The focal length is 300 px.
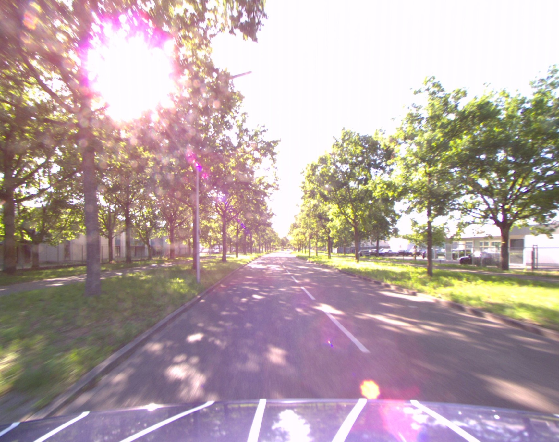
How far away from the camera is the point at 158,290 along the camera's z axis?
9.97 metres

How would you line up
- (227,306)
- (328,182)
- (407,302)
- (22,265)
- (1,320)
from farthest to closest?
(328,182) > (22,265) > (407,302) > (227,306) > (1,320)

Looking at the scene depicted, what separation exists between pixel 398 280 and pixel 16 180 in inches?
705

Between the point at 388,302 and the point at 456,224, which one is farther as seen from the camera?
the point at 456,224

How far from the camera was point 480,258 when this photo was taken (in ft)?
88.0

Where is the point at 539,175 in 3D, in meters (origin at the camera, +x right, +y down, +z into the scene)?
(15.19, -2.57, 18.60)

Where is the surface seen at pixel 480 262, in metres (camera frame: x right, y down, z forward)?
(17.52, 3.75, 26.57)

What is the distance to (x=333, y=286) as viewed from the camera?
41.5 feet

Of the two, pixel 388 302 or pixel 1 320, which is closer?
pixel 1 320

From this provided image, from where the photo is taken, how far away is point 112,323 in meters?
5.80

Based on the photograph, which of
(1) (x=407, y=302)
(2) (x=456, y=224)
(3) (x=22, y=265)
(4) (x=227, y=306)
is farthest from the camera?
(2) (x=456, y=224)

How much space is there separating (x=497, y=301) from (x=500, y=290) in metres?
2.31

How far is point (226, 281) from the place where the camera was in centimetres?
1505

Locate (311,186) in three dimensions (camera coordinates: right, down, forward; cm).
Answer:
(256, -274, 2459)

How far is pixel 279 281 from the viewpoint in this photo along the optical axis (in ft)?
46.7

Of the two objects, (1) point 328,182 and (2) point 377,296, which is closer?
(2) point 377,296

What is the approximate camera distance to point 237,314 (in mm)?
7344

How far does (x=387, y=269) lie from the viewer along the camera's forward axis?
19313 mm

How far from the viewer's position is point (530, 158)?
615 inches

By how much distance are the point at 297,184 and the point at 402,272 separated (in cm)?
1247

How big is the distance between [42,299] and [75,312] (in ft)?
6.33

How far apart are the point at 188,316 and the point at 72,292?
476cm

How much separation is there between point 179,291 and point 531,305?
10104mm
